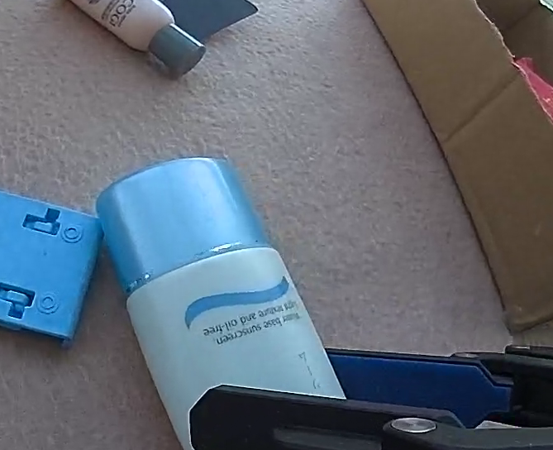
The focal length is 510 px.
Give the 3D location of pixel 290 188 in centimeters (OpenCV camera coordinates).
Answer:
(0.5, -1.4, 18.6)

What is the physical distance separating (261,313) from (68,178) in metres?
0.076

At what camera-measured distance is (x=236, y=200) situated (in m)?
0.135

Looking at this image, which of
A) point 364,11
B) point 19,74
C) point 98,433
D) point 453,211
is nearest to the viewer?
point 98,433

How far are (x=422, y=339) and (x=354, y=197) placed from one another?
61mm

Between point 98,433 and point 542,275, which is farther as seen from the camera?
point 542,275

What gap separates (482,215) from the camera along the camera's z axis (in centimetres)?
22.7

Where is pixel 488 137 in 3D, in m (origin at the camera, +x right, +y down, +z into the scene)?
(0.097, -0.045, 0.223)

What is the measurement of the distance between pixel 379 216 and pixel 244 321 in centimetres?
10.4

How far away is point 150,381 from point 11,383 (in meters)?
0.037

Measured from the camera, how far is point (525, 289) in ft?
0.671

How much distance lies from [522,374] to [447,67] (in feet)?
0.577

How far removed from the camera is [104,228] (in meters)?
0.130

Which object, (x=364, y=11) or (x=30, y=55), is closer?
(x=30, y=55)

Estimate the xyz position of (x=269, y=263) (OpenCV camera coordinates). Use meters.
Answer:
(-0.002, 0.010, 0.126)

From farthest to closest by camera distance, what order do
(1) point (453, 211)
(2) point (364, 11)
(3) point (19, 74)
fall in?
(2) point (364, 11)
(1) point (453, 211)
(3) point (19, 74)

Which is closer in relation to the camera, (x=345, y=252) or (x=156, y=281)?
(x=156, y=281)

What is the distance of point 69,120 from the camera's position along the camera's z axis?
0.515 feet

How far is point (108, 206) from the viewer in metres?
0.129

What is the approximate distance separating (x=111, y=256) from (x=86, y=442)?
0.052 metres

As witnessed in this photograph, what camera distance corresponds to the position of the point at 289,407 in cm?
8.6

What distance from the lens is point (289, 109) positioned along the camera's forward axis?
21.0 cm

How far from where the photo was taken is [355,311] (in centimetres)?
17.0
